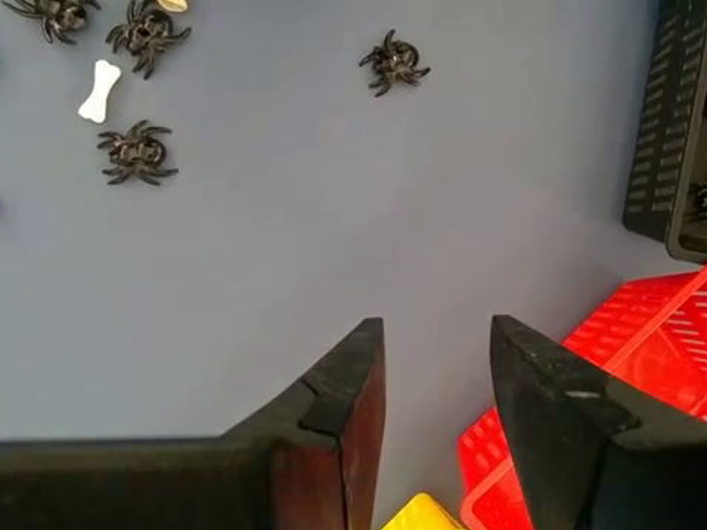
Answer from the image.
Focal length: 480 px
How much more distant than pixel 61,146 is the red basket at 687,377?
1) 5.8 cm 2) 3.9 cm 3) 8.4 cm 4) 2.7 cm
2
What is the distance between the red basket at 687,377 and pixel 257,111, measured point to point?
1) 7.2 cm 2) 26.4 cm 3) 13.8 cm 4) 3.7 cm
2
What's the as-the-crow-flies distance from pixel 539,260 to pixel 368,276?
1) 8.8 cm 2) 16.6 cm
1
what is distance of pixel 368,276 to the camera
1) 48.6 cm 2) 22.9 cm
2
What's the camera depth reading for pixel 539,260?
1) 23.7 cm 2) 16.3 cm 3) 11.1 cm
1
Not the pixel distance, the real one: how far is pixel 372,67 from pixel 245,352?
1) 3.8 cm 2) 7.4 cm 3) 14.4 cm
3
